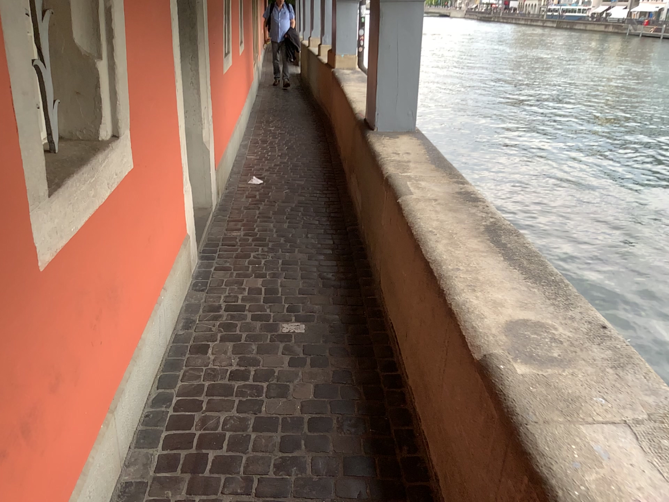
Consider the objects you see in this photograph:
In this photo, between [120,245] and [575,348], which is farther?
[120,245]

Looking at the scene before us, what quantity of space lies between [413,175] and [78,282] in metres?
1.84

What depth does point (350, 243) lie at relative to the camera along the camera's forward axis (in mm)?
3656

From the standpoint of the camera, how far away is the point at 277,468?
71.3 inches

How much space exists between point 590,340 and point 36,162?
144cm

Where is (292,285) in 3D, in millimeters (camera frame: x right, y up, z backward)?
(-200, -186, -3074)

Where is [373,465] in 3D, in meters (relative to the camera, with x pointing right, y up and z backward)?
(0.15, -0.71, -1.85)

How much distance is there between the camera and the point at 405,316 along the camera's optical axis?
2.25 metres

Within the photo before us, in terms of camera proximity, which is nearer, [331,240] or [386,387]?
[386,387]

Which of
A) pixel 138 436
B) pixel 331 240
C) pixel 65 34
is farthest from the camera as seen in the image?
pixel 331 240

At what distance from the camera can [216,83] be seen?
4191mm

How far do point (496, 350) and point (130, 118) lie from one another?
141 centimetres

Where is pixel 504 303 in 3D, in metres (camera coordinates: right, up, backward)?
(0.52, -0.15, -1.65)

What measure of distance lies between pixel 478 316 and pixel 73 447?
3.69 feet

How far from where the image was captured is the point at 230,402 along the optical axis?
6.96 ft

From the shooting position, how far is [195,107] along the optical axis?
3.32 metres

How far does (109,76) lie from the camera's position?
70.2 inches

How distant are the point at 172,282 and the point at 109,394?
94 cm

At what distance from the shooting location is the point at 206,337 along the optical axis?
2.54 m

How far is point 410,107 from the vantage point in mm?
3807

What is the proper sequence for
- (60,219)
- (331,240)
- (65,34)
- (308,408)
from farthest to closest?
(331,240) → (308,408) → (65,34) → (60,219)

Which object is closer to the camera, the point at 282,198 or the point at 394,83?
the point at 394,83

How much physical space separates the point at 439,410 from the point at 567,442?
0.63 metres
